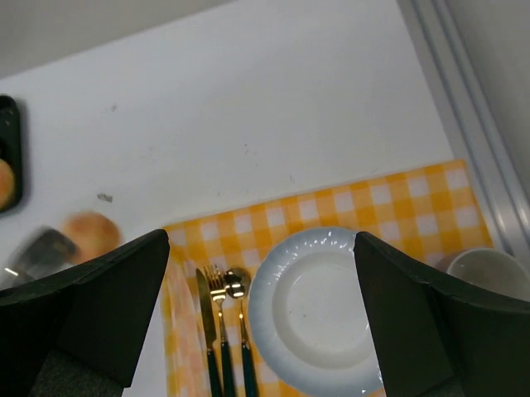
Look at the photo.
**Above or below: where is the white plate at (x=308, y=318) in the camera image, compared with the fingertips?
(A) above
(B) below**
(B)

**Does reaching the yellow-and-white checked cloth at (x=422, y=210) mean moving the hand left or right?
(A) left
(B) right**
(B)

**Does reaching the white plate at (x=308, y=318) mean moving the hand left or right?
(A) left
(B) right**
(B)

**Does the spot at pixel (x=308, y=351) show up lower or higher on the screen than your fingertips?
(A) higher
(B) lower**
(B)

